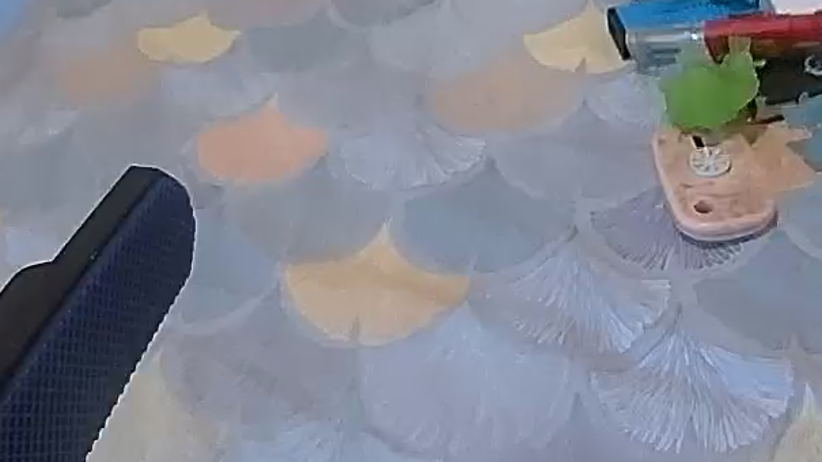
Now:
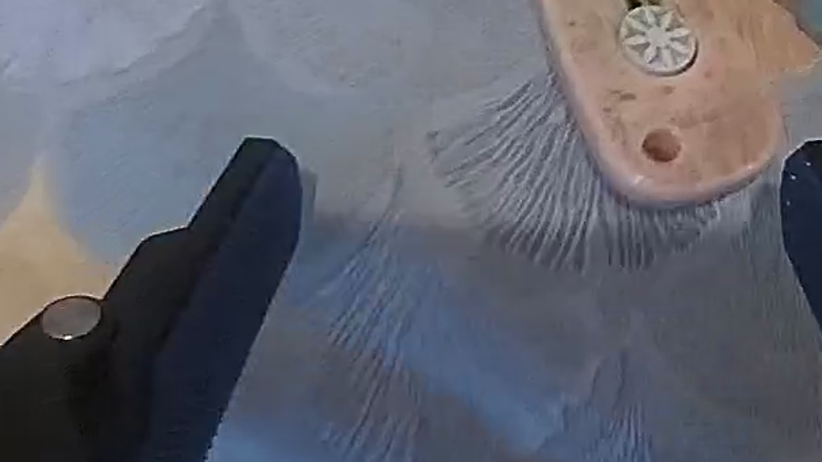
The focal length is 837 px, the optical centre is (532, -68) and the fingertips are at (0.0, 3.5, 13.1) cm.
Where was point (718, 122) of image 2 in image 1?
[736, 197]
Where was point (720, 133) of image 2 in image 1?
[737, 201]
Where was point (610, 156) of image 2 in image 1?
[678, 215]
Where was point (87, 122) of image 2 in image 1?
[415, 206]
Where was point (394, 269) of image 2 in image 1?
[566, 265]
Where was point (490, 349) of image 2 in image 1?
[609, 299]
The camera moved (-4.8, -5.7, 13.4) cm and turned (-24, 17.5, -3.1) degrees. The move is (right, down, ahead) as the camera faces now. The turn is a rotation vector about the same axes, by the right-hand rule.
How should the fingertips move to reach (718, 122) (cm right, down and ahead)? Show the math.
Same point in image 1: (736, 197)
Lens distortion: too large to triangulate
Estimated depth ≈ 13.2 cm
Right of the camera = (x - centre x) * depth / focal length = (718 - 532) * 13.2 / 837 = 2.9 cm
Down from the camera = (y - centre y) * depth / focal length = (122 - (-68)) * 13.2 / 837 = 3.0 cm
Offset = (right, down, depth) - fingertips = (2.9, 3.0, 13.2) - (0.0, 3.5, 13.1) = (2.9, -0.5, 0.1) cm
Between the fingers? maybe
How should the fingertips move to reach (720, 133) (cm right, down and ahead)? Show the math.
Same point in image 1: (737, 201)
Lens distortion: too large to triangulate
Estimated depth ≈ 13.1 cm
Right of the camera ≈ 3.1 cm
Down from the camera ≈ 3.3 cm
Offset = (right, down, depth) - fingertips = (3.1, 3.3, 13.1) - (0.0, 3.5, 13.1) = (3.1, -0.2, 0.0) cm
Between the fingers? maybe
